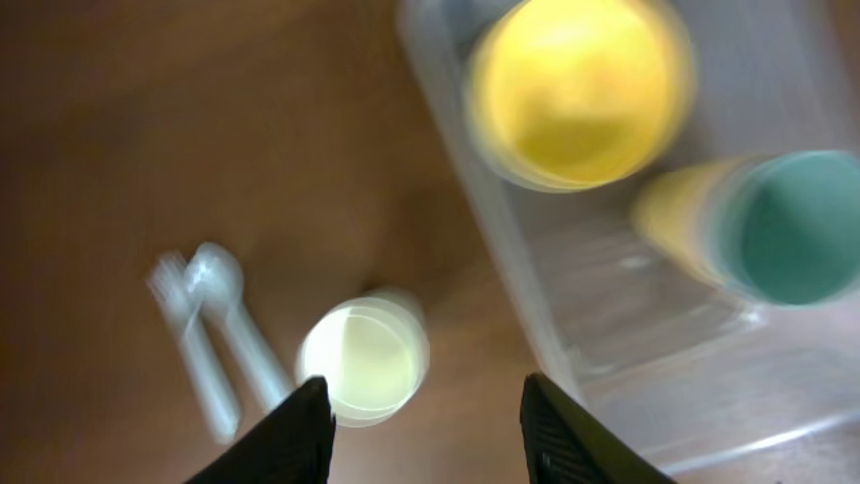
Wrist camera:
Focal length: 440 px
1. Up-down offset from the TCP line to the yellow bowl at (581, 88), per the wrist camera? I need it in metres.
0.036 metres up
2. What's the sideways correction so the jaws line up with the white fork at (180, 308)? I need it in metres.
0.217 metres to the left
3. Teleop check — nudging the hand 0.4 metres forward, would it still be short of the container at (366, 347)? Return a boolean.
false
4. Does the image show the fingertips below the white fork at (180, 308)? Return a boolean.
true
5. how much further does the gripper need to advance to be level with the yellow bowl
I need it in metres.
0.253 metres
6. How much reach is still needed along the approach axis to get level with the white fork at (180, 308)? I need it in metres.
0.240 metres
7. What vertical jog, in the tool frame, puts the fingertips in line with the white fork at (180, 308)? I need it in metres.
0.143 metres down
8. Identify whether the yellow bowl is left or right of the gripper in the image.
right
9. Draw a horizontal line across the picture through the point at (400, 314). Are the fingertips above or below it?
below
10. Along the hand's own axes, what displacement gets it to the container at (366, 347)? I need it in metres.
0.043 metres to the left, 0.119 metres down, 0.161 metres forward
